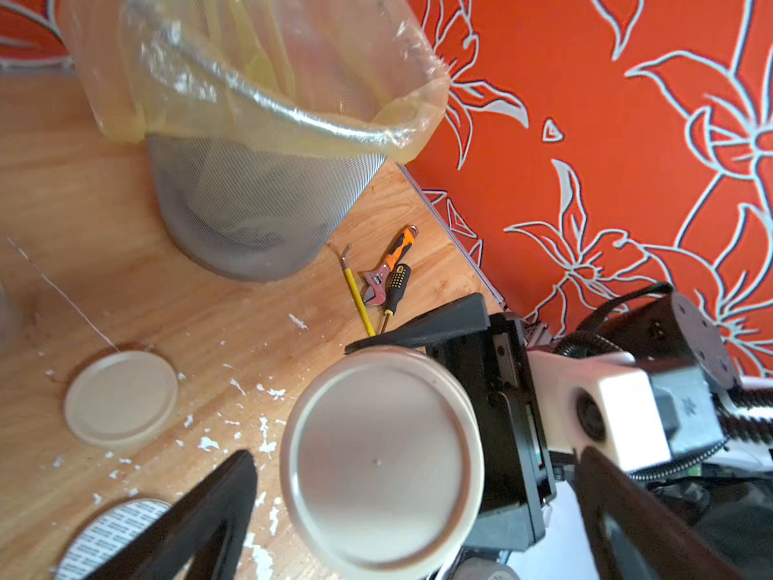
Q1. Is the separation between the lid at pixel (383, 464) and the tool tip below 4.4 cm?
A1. yes

